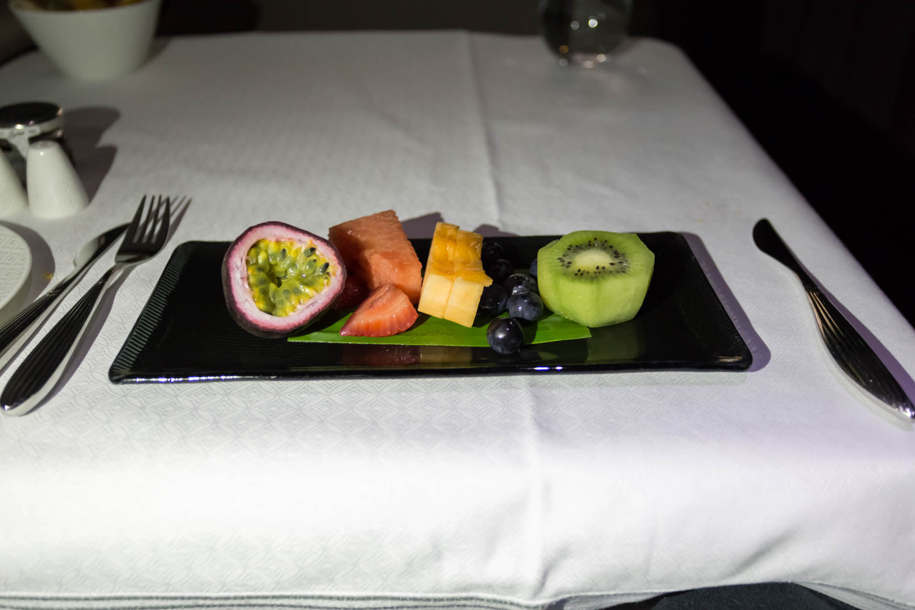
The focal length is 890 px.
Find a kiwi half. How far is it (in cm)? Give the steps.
Pixel: (595, 276)
Edges: (537, 279), (651, 273)
Size in pixels = √((651 − 537)² + (279 − 273)²) = 114 px
Physical size ≈ 4.9 cm
Distance = focal length × physical size ÷ size in pixels = 890 × 4.9 ÷ 114 = 38.3 cm
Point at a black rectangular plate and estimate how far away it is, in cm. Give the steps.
Pixel: (232, 351)
Edges: (122, 347), (735, 328)
Size in pixels = √((735 − 122)² + (347 − 328)²) = 613 px
Physical size ≈ 25.4 cm
Distance = focal length × physical size ÷ size in pixels = 890 × 25.4 ÷ 613 = 36.9 cm
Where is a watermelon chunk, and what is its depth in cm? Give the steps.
Pixel: (379, 252)
Edges: (342, 222), (421, 288)
Size in pixels = √((421 − 342)² + (288 − 222)²) = 103 px
Physical size ≈ 4.5 cm
Distance = focal length × physical size ÷ size in pixels = 890 × 4.5 ÷ 103 = 38.9 cm
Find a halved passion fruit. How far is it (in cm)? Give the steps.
Pixel: (280, 279)
Edges: (224, 293), (342, 262)
Size in pixels = √((342 − 224)² + (293 − 262)²) = 122 px
Physical size ≈ 5.2 cm
Distance = focal length × physical size ÷ size in pixels = 890 × 5.2 ÷ 122 = 37.9 cm
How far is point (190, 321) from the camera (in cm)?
38.5
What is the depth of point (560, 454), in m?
0.330
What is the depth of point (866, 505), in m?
0.325
